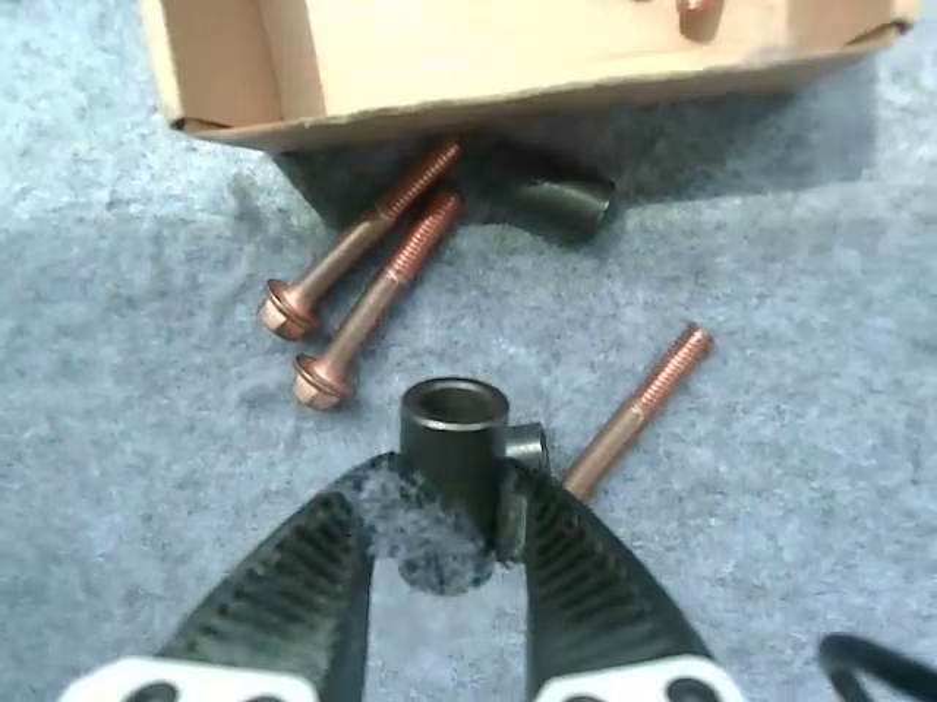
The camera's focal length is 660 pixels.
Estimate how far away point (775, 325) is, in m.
0.189
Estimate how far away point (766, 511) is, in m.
0.200
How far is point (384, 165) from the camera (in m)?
0.189
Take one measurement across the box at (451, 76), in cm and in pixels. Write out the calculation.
Real size ≈ 14.5 cm
Opposite edges: (155, 76), (817, 76)
Size in the image = 817 − 155 = 662 px
